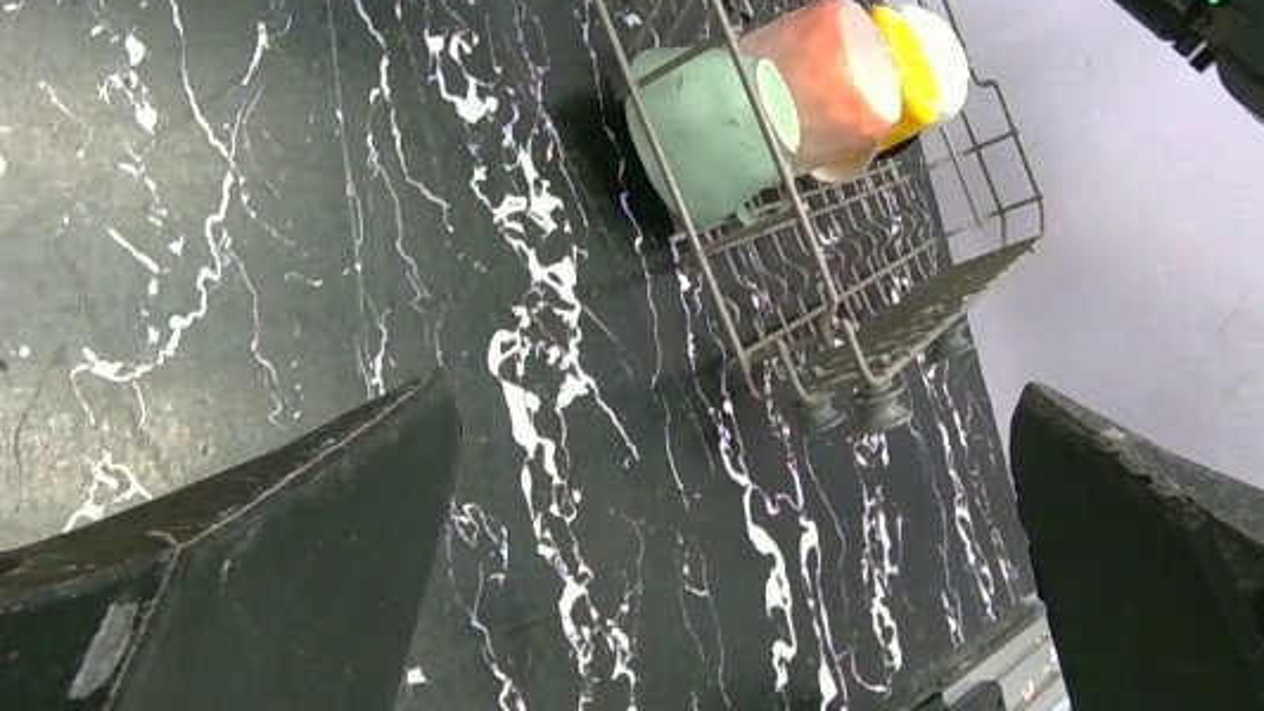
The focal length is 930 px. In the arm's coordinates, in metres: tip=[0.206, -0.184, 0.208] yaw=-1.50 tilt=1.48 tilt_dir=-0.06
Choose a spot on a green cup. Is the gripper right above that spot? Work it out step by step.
Green cup: pixel (703, 119)
Going straight down, the gripper lands at: (149, 567)
Error right in the image: about 0.149 m
Error up in the image: about 0.229 m
Image right, in the arm's axes = (cos(yaw), sin(yaw)) = (cos(-1.50), sin(-1.50)) = (0.071, -0.997)
Image up, in the arm's axes = (-sin(yaw), cos(yaw)) = (0.997, 0.071)
Move = error right * image right + error up * image up = 0.149 * (0.071, -0.997) + 0.229 * (0.997, 0.071) = (0.239, -0.132) m
New position = tip + move = (0.206, -0.184) + (0.239, -0.132) = (0.445, -0.316) m
Distance to move = sqrt(0.239^2 + (-0.132)^2) = 0.273 m
Lined up (within 0.02 m)? 0.273 >= 0.02, so no
